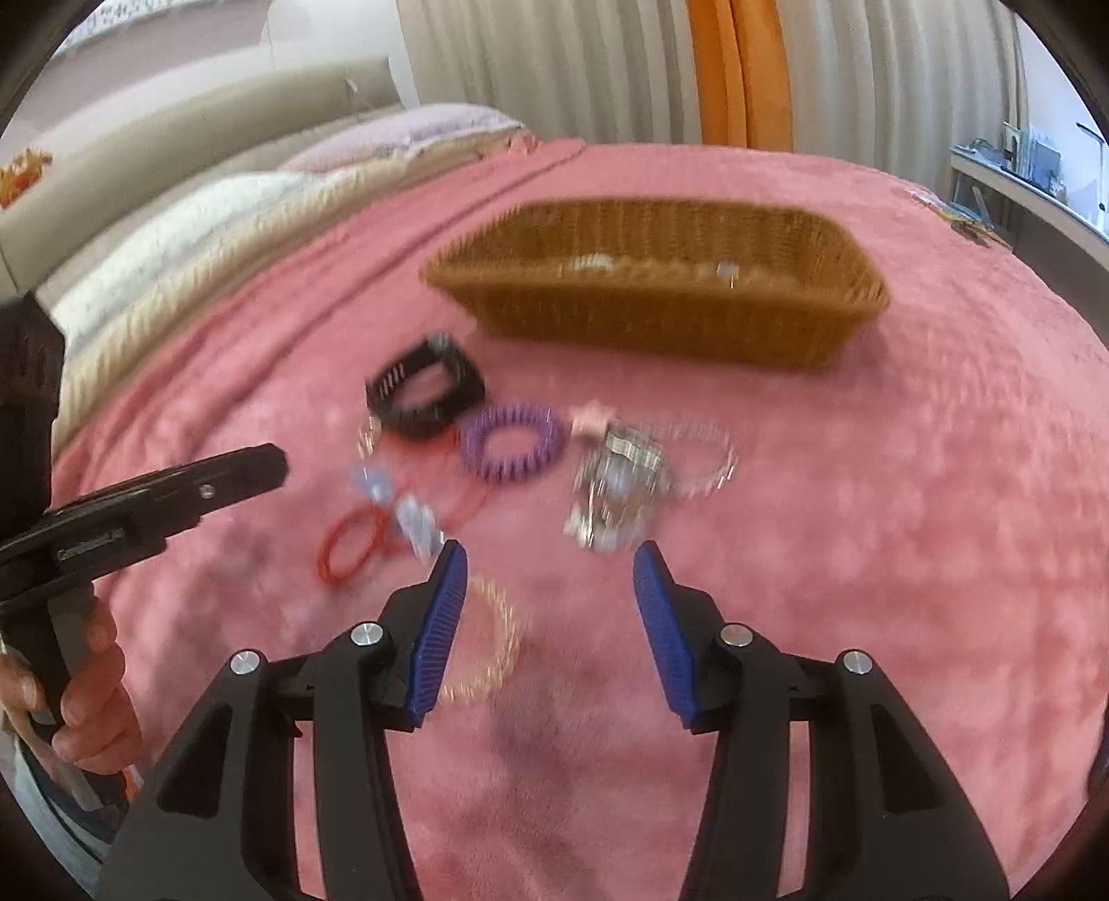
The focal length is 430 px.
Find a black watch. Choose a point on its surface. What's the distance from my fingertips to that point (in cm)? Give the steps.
Where the fingertips would meet: pixel (556, 568), depth ≈ 12.9 cm
Black watch: pixel (425, 421), depth ≈ 21.9 cm
Ahead = object depth − fingertip depth = 21.9 − 12.9 = 9.0 cm
Right of the fingertips ≈ -6.8 cm
Down from the fingertips ≈ -5.2 cm
Distance = √(ahead² + right² + down²) = √(9.0² + (-6.8)² + (-5.2)²) = 12.4 cm
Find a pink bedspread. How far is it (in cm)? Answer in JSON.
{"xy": [914, 508], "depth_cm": 14.1}
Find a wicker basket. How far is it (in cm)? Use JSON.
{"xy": [737, 283], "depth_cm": 17.9}
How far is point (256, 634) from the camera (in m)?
0.149
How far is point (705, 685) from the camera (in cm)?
6.6
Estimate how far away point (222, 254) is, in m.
0.416
